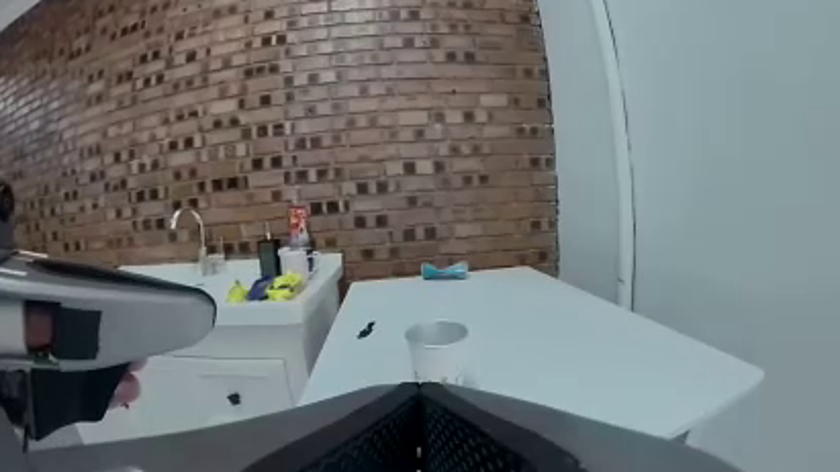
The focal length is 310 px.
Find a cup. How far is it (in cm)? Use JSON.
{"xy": [436, 366], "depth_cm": 31.2}
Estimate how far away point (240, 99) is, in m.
1.028
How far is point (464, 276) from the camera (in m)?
0.910
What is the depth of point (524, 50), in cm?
106.9
